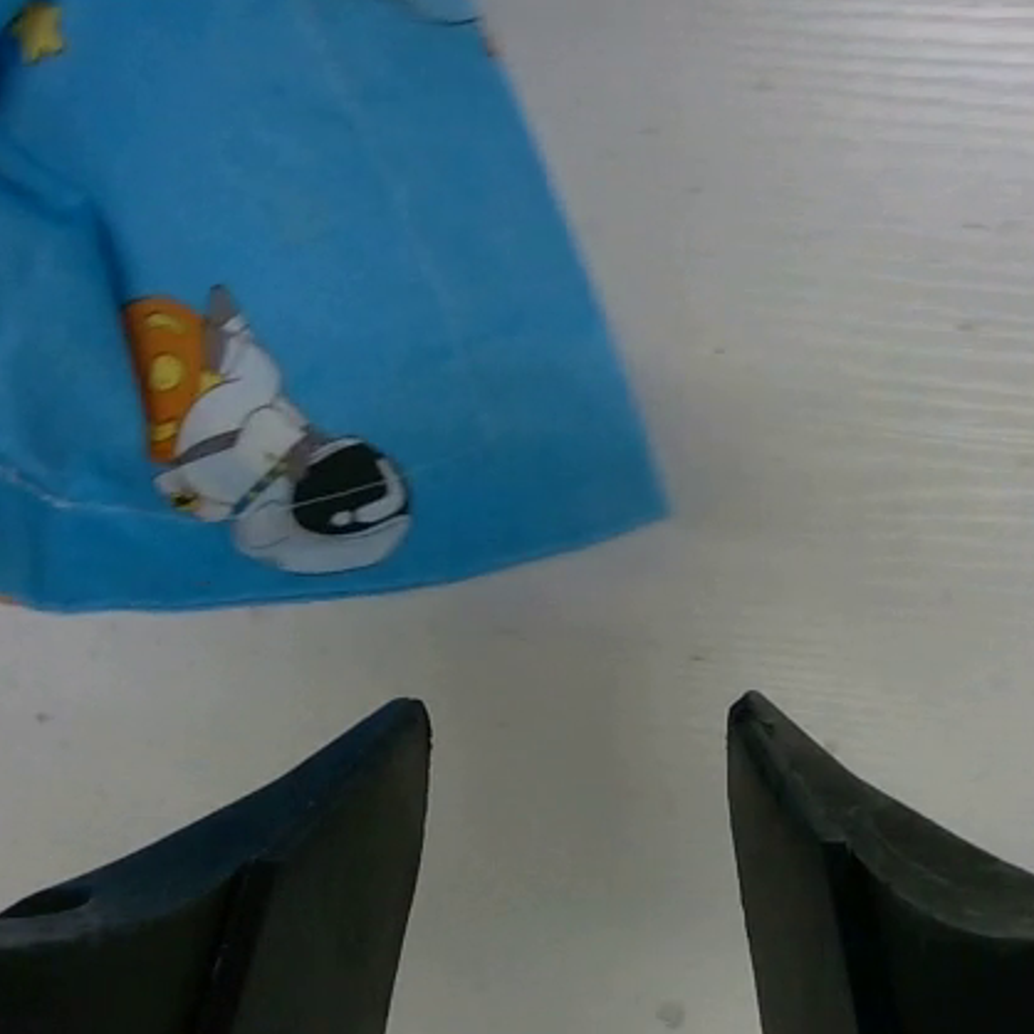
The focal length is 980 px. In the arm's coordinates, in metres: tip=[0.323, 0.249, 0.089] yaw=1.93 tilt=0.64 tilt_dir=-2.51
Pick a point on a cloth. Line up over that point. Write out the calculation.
Cloth: at (206, 310)
Spot straight below the gripper: (644, 604)
Error right in the picture ~ -0.092 m
Error up in the picture ~ 0.061 m
Picture right, in the arm's axes = (cos(yaw), sin(yaw)) = (cos(1.93), sin(1.93)) = (-0.352, 0.936)
Picture up, in the arm's axes = (-sin(yaw), cos(yaw)) = (-0.936, -0.352)
Move = error right * picture right + error up * picture up = -0.092 * (-0.352, 0.936) + 0.061 * (-0.936, -0.352) = (-0.025, -0.108) m
Target = tip + move = (0.323, 0.249) + (-0.025, -0.108) = (0.298, 0.141) m
Length of the move = sqrt((-0.025)**2 + (-0.108)**2) = 0.111 m
Lined up before moving (within 0.02 m)? 0.111 >= 0.02, so no
